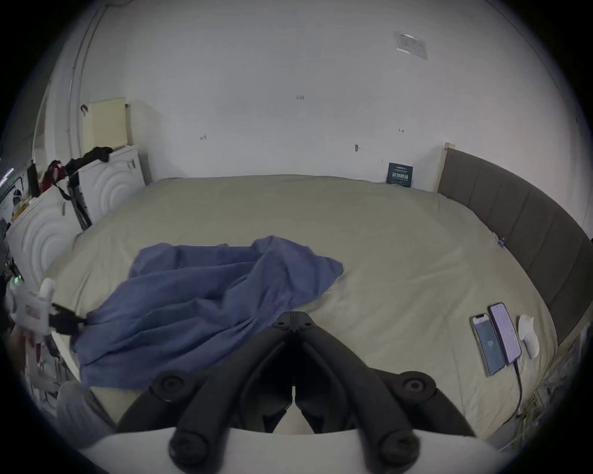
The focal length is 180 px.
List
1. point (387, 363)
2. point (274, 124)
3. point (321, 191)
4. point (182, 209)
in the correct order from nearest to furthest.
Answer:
1. point (387, 363)
2. point (182, 209)
3. point (321, 191)
4. point (274, 124)

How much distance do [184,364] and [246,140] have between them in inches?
43.88

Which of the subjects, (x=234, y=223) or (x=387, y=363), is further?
(x=234, y=223)

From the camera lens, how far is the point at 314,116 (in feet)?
2.768

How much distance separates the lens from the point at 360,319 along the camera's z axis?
0.260 metres

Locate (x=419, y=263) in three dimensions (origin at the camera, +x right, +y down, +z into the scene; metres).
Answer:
(0.300, 0.063, 0.357)

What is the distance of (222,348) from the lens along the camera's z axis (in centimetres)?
18.6

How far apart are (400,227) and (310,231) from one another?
0.947 feet

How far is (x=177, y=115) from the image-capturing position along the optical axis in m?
0.853

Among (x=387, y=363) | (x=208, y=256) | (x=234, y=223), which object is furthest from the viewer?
(x=234, y=223)

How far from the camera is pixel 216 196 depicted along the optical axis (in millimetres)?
681

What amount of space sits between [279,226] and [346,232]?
182 mm

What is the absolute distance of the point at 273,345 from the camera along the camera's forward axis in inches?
2.92

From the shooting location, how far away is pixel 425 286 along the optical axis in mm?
301

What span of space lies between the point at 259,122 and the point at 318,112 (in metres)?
0.349

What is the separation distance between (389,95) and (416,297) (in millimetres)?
1070

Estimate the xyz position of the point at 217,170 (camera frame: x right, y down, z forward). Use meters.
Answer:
(-0.544, -0.462, 1.073)

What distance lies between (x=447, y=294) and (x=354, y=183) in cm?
71.3

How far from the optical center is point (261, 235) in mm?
444

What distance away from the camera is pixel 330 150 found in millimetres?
944

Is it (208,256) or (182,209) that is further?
(182,209)

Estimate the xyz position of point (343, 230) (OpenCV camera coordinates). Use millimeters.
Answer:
(130, -19, 471)

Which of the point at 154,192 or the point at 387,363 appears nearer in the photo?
the point at 387,363
